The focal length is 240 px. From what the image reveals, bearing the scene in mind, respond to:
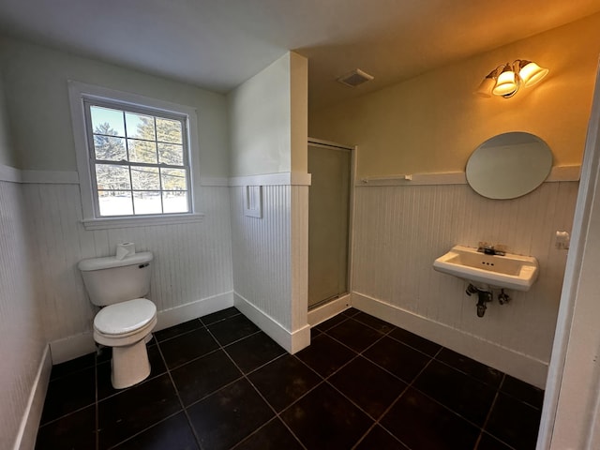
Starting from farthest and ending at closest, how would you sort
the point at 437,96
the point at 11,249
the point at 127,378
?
the point at 437,96 > the point at 127,378 > the point at 11,249

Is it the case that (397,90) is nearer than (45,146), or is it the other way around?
(45,146)

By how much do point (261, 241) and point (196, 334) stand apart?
1.04m

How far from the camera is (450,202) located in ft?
6.41

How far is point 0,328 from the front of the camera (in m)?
1.10

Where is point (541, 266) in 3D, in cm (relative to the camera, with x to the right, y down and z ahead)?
(158, 27, 160)

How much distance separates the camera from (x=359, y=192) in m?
2.58

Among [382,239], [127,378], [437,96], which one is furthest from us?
[382,239]

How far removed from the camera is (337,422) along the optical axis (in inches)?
55.2

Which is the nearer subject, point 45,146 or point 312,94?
point 45,146

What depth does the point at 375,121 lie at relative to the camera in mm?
2363

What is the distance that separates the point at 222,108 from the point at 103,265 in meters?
1.76

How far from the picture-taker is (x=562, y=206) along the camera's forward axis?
4.91ft

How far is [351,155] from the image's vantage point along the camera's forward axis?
8.48 ft

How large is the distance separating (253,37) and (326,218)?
1574 millimetres

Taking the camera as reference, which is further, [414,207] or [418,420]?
[414,207]

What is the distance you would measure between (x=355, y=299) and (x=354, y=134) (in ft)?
5.82

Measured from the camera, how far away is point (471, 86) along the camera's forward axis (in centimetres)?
179

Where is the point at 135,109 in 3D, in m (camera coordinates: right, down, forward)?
(-1.39, -0.98, 2.06)

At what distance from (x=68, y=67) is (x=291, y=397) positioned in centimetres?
274

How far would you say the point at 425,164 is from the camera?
2066 millimetres

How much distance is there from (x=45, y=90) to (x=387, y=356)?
3150 mm

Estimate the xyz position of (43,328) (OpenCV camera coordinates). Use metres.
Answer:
(-1.86, 0.75, 1.78)
